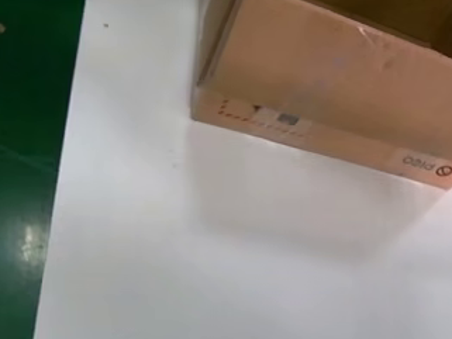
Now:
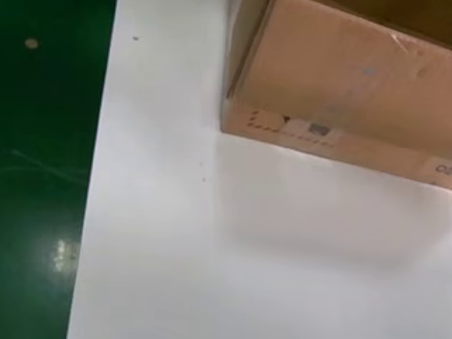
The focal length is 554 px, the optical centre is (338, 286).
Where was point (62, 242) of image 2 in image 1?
[30, 231]
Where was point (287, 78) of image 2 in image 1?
[257, 67]
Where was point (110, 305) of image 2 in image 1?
[79, 288]
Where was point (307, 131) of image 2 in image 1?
[277, 120]
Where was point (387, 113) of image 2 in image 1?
[355, 104]
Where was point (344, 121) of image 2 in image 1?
[313, 111]
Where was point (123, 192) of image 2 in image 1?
[93, 176]
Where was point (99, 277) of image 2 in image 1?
[68, 260]
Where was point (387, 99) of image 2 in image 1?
[355, 90]
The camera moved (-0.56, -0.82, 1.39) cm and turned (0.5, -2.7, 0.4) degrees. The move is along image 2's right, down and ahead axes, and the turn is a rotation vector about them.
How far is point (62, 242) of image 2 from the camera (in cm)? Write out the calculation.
In image 1: (30, 231)
Lens distortion: small
Without the rotation = (30, 231) rotated by (-0.5, 2.7, -0.4) degrees = (63, 239)
Parallax in y = 239 - 242 = -3 px, too small to triangulate
Depth by eye ≈ 115.3 cm
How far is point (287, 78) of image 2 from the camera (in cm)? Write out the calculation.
In image 1: (257, 67)
Lens distortion: small
Without the rotation = (257, 67) rotated by (-0.5, 2.7, -0.4) degrees = (282, 74)
Parallax in x = 282 - 287 = -5 px, too small to triangulate
Depth by eye ≈ 45.7 cm
